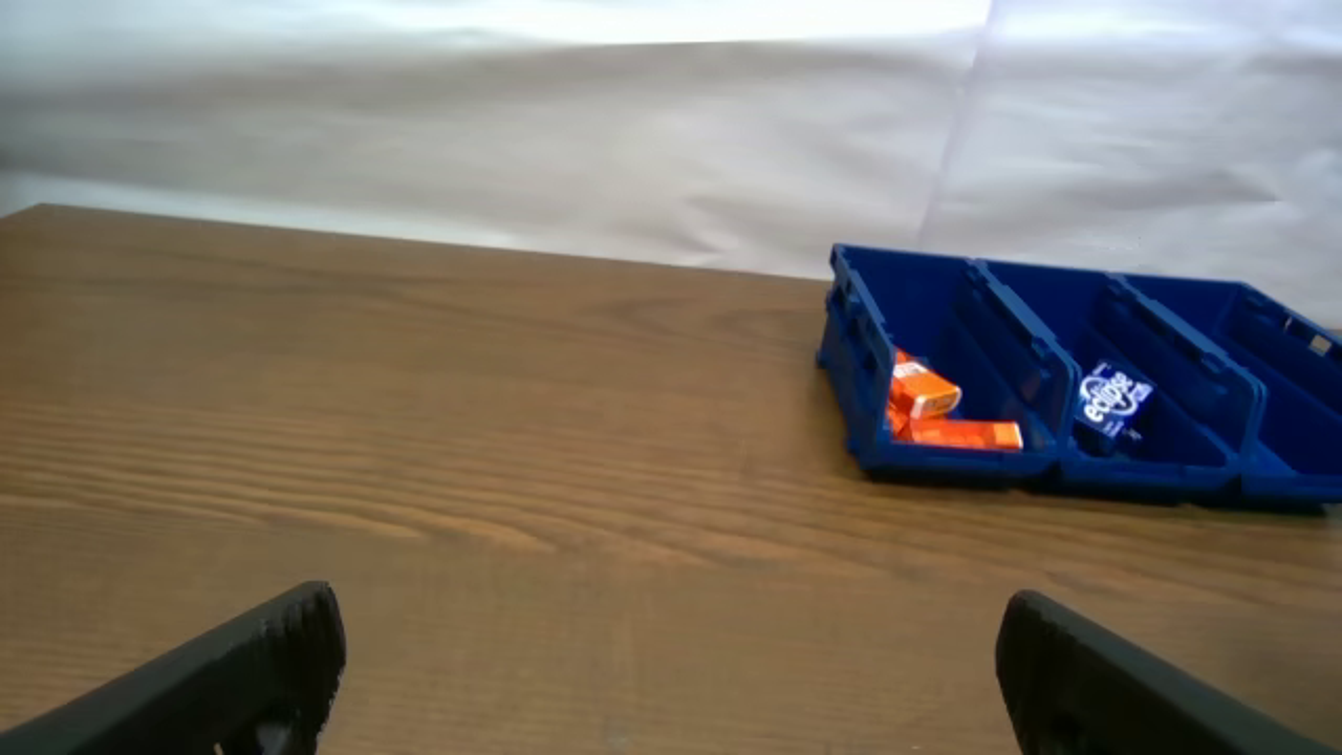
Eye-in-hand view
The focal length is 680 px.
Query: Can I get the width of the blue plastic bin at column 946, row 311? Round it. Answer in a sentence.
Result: The blue plastic bin at column 946, row 311 is approximately 16 centimetres in width.
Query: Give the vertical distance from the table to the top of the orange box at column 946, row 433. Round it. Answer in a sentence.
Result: Measured up from the table, the highest point of the orange box at column 946, row 433 is at 4 centimetres.
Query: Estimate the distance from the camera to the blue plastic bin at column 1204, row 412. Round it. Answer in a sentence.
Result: The distance between the lens and the blue plastic bin at column 1204, row 412 is 37 centimetres.
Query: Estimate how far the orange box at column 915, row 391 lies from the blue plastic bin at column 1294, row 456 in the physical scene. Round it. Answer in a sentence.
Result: The direct distance between the blue plastic bin at column 1294, row 456 and the orange box at column 915, row 391 works out to 24 centimetres.
